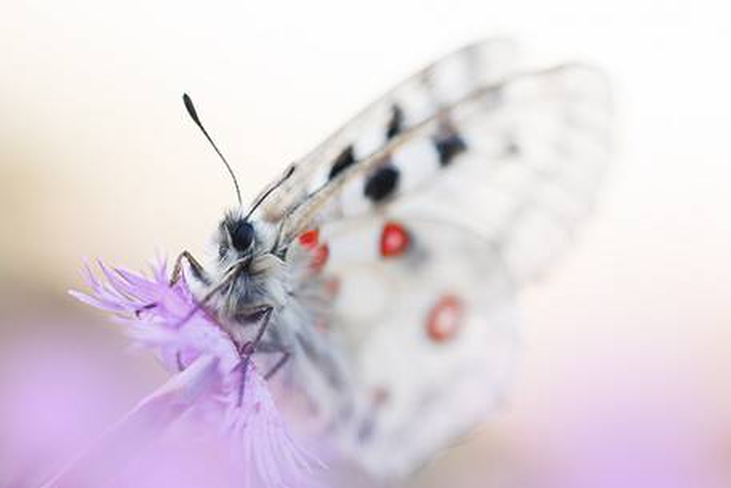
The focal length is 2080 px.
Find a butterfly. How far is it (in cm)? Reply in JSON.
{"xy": [410, 248], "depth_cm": 20.9}
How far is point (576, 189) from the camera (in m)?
0.217
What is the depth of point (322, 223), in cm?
20.4
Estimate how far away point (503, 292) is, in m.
0.210
